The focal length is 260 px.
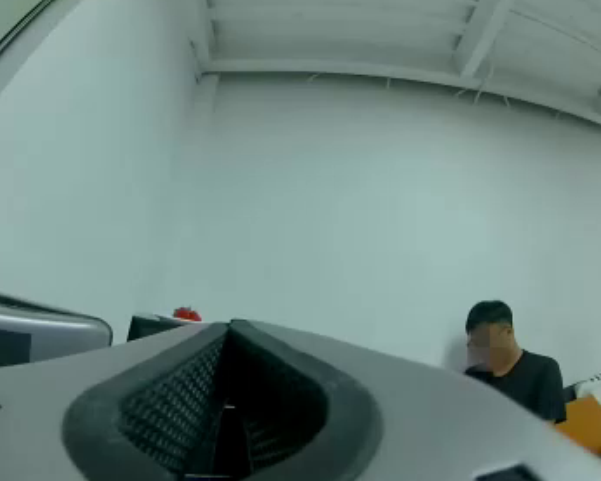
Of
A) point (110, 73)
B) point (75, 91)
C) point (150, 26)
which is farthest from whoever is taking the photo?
point (150, 26)

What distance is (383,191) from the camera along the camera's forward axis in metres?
1.446

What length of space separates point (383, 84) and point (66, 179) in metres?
1.935

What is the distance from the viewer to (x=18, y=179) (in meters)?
0.405

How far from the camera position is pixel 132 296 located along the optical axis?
104.5 cm

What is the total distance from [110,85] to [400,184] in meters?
1.501

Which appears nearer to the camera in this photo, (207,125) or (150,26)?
(150,26)

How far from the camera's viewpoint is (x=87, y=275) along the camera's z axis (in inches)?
28.82

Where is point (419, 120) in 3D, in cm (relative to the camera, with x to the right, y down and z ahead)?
(81.0, -74.7, 159.1)

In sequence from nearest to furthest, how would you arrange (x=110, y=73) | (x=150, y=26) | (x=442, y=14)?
1. (x=110, y=73)
2. (x=150, y=26)
3. (x=442, y=14)

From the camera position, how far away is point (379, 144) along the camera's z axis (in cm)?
152.1

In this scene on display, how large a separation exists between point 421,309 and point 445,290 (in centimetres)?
16.7

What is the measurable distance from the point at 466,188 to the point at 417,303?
0.742 m

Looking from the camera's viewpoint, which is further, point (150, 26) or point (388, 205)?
point (388, 205)

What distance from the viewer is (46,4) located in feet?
1.219

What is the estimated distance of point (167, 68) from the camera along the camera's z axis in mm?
1072

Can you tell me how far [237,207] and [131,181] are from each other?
0.579 metres

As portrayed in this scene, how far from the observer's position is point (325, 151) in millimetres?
1487

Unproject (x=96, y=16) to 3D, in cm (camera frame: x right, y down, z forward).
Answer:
(-66.3, -75.6, 50.4)

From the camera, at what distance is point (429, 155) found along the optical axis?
5.001 ft

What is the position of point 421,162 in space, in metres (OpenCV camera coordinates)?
(0.736, -0.441, 1.510)

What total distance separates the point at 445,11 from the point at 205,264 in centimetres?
210.4

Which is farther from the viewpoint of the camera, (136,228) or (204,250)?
(204,250)
